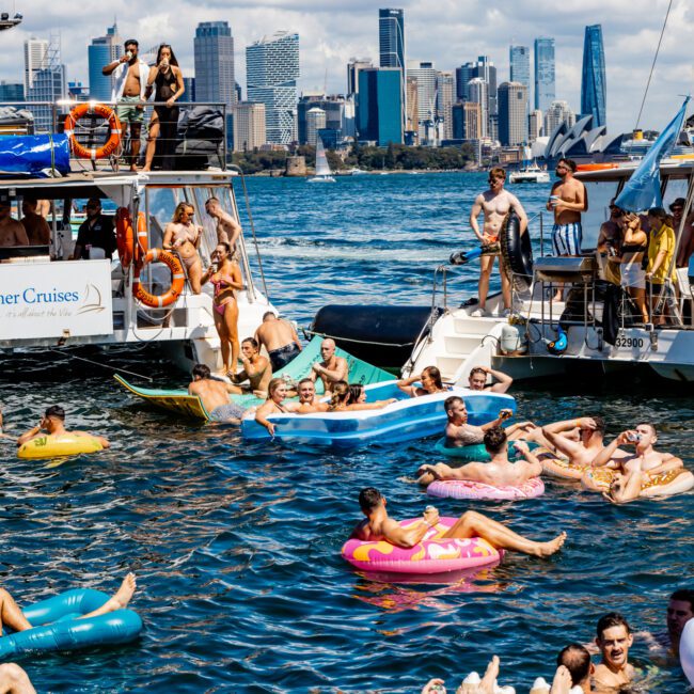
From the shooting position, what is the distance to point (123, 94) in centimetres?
2059

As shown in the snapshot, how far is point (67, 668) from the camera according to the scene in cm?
971

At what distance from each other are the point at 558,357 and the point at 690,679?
32.5 feet

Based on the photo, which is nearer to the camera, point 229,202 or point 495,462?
point 495,462

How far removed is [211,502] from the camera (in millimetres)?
14164

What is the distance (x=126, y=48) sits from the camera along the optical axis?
808 inches

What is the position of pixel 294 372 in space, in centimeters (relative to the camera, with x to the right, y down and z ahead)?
(-78, 37, 1878)

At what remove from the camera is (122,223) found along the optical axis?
1934 centimetres

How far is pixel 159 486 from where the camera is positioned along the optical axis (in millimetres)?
14820

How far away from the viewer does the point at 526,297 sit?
20.7 meters

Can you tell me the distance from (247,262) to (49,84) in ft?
65.1

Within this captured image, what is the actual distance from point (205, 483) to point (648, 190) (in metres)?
7.55

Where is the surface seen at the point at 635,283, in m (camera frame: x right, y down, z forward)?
(4.12, -0.91, 18.09)

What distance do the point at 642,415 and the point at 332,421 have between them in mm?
4623

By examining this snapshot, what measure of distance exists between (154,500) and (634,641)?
20.4ft

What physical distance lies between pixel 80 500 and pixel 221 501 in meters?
1.60

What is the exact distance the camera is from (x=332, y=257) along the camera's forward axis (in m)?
48.0

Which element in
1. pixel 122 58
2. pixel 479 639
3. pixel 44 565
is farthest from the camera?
pixel 122 58

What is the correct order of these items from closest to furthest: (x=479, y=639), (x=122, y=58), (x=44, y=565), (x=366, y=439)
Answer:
(x=479, y=639) → (x=44, y=565) → (x=366, y=439) → (x=122, y=58)

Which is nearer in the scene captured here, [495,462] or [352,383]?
[495,462]

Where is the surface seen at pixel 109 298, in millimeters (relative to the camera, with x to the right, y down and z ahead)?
(-3560, -728, 19016)

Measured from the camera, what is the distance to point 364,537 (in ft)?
39.0

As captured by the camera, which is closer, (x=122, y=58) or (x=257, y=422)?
(x=257, y=422)
